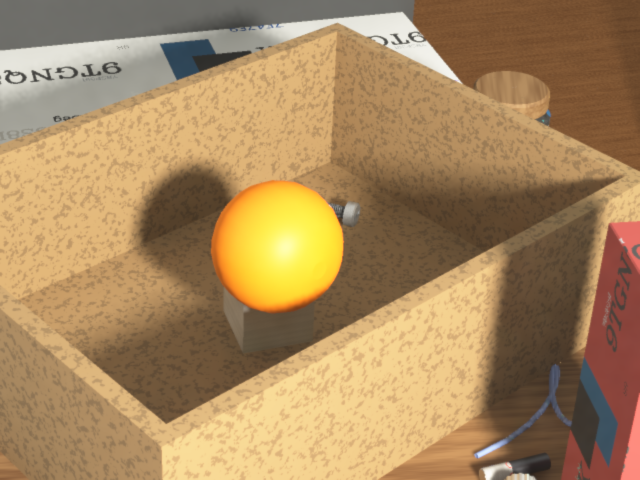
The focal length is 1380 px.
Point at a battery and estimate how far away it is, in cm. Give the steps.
Position in the image: (516, 467)
Edges: (479, 477), (550, 460)
Apparent size = sqrt((550 - 479)**2 + (477 - 460)**2) = 73 px
Actual size ~ 4.6 cm
Distance = focal length * actual size / apparent size = 1380 * 4.6 / 73 = 87.0 cm
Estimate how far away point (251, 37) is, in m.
1.327
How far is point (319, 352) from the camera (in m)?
0.735
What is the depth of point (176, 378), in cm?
89.4
